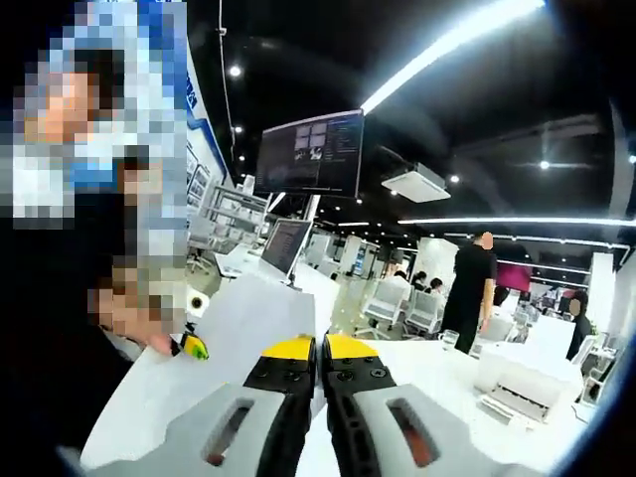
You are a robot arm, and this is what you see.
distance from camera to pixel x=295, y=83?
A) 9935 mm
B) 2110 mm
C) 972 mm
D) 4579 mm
B) 2110 mm
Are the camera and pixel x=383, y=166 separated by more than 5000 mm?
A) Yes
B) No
B) No
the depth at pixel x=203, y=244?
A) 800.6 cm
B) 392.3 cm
B) 392.3 cm
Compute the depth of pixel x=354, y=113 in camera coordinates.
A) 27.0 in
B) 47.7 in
A) 27.0 in
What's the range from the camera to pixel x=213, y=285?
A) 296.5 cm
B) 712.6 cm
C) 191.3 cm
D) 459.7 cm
A) 296.5 cm
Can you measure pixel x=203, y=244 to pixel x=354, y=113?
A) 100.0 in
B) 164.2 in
B) 164.2 in
